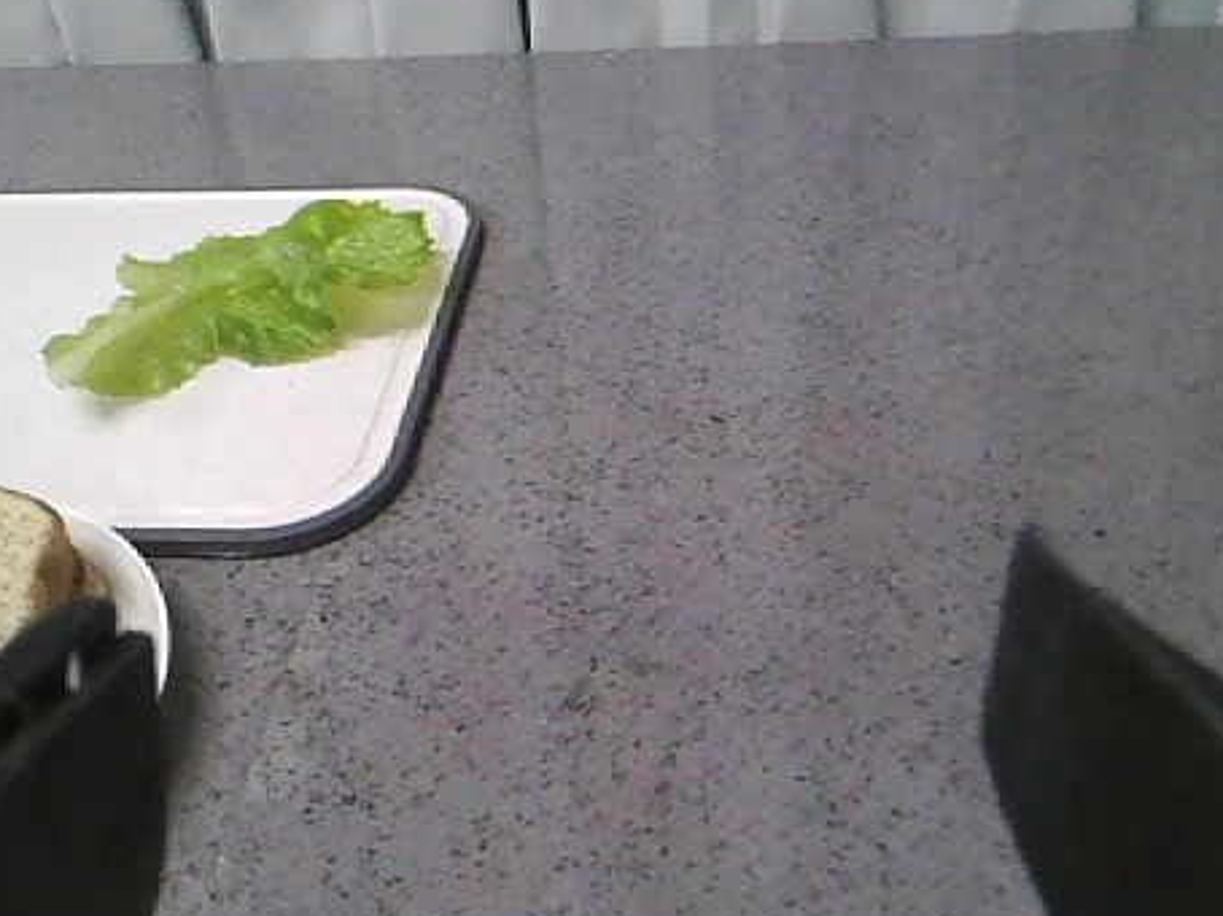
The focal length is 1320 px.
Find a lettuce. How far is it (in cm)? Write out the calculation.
Pixel: (243, 295)
Endpoints: (47, 359), (432, 244)
Size in pixels = sqrt((432 - 47)^2 + (359 - 244)^2) = 402 px
Actual size ≈ 15.1 cm
Depth = focal length * actual size / size in pixels = 1320 * 15.1 / 402 = 49.6 cm
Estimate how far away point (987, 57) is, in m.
0.72
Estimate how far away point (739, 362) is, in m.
0.49
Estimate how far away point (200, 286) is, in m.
0.52
